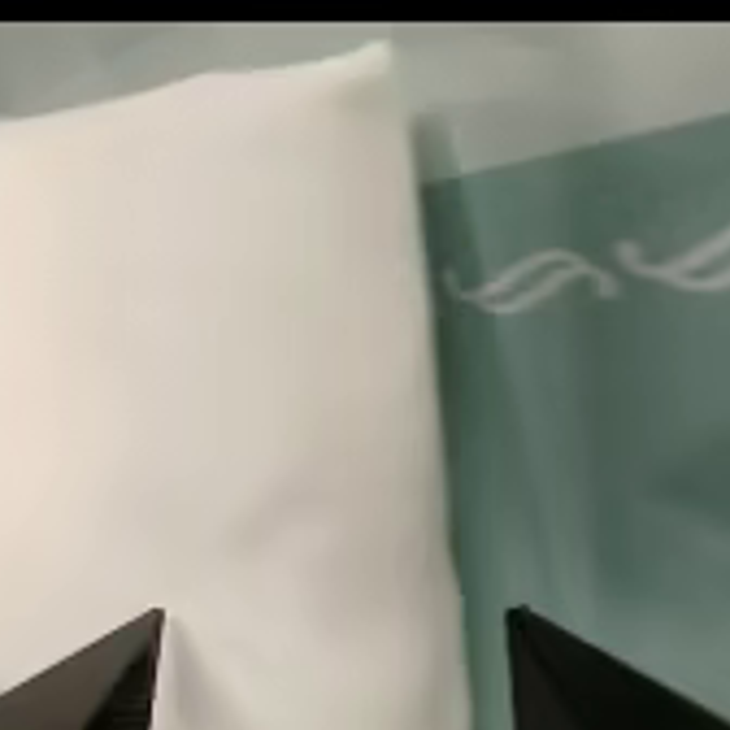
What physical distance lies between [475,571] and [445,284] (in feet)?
0.18

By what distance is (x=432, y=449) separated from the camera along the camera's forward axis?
0.619ft

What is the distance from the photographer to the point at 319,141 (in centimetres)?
19.0

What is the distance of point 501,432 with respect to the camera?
7.08 inches

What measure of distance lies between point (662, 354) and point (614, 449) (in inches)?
0.73

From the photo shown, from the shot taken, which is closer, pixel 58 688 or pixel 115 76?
pixel 58 688

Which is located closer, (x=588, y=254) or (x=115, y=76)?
(x=588, y=254)

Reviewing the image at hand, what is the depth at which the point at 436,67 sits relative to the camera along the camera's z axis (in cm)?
17.1

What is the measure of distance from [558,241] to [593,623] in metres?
0.07

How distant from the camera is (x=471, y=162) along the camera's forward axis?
0.17 m

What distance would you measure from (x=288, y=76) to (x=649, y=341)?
0.09m

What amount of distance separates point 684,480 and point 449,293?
2.04 inches

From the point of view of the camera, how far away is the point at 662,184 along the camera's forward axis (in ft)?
0.49

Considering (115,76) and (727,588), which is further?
(115,76)

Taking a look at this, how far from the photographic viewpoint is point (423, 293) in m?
0.18

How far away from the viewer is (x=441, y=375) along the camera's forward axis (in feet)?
0.61

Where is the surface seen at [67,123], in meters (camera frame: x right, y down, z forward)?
(-0.066, -0.054, 0.225)

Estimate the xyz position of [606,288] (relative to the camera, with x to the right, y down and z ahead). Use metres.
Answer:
(0.038, -0.012, 0.161)

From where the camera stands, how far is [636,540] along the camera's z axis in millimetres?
167

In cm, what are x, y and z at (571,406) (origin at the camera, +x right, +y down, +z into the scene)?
(3.5, 0.7, 17.0)
